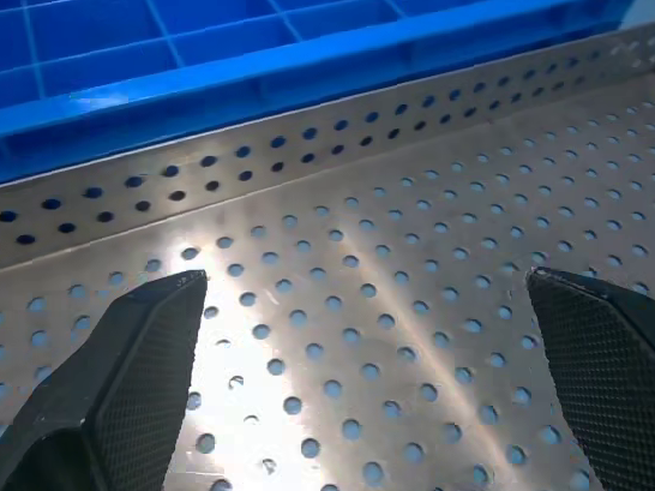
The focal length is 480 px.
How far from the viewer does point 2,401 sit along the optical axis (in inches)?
6.92

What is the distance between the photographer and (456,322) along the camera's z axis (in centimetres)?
20.7

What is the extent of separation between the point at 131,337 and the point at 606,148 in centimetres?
29.4

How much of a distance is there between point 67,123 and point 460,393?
187 mm

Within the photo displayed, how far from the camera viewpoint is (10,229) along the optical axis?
192 millimetres

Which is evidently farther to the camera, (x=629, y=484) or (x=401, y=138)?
(x=401, y=138)

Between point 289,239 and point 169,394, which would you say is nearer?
point 169,394

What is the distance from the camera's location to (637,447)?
0.234ft

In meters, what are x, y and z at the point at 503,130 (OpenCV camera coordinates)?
(0.105, -0.069, 0.283)

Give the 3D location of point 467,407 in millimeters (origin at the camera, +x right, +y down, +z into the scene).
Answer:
(54, 62, 185)

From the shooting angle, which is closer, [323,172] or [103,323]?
[103,323]

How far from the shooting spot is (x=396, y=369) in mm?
192

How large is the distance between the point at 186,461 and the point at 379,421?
0.234ft

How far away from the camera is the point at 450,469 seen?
0.171m

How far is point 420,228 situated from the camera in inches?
9.31

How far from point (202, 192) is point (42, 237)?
0.072 meters

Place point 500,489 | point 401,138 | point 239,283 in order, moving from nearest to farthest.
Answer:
point 500,489 → point 239,283 → point 401,138

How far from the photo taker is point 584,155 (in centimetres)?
27.5

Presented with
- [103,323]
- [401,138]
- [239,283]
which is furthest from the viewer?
[401,138]

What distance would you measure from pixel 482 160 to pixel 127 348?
0.244m

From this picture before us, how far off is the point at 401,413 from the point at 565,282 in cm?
10.9

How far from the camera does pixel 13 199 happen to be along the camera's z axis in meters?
0.182

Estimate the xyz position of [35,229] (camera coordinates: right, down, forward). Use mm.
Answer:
(-126, -7, 198)
